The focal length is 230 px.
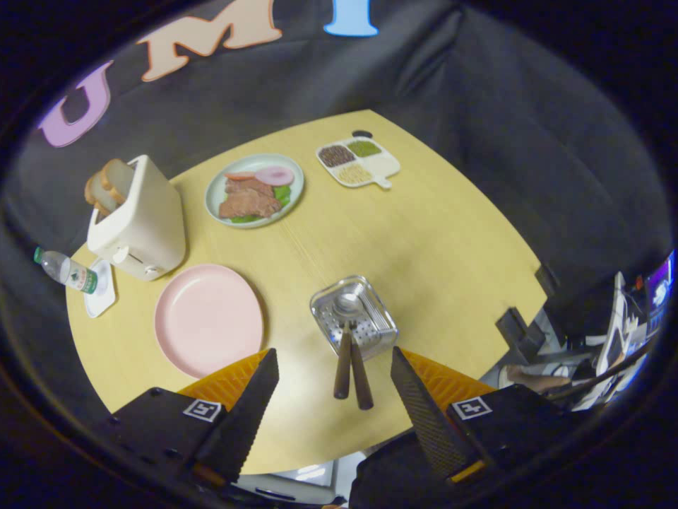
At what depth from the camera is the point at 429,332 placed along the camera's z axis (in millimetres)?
340

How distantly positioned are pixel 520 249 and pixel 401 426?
0.498 m

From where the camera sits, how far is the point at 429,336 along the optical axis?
1.105ft

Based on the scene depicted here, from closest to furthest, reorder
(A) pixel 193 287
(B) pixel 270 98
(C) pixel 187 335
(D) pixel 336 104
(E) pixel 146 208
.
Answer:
1. (E) pixel 146 208
2. (C) pixel 187 335
3. (A) pixel 193 287
4. (B) pixel 270 98
5. (D) pixel 336 104

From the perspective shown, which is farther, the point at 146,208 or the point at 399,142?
the point at 399,142

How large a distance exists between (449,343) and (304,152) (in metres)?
0.570

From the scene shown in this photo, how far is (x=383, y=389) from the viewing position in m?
0.295

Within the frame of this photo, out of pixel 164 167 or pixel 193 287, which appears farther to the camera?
pixel 164 167

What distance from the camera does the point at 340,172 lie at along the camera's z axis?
47.0cm

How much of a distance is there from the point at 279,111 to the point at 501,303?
81.2cm

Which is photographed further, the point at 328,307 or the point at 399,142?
the point at 399,142

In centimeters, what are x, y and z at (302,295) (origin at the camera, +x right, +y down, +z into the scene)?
(-5.9, 7.6, 36.4)

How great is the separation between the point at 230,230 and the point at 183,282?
145 millimetres

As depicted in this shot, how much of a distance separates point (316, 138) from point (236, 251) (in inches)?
16.04

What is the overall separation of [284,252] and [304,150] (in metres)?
0.322

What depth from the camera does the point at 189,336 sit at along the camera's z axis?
307 mm

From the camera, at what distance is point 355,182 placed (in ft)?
1.510

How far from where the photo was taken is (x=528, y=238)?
630 millimetres

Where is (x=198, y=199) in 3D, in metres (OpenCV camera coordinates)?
(-0.320, -0.148, 0.444)

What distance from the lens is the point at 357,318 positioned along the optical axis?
1.078 ft

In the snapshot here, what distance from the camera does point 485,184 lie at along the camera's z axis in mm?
703

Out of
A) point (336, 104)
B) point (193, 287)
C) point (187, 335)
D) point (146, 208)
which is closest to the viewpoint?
point (146, 208)

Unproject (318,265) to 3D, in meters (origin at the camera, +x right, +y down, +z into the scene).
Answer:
(-0.034, 0.021, 0.390)
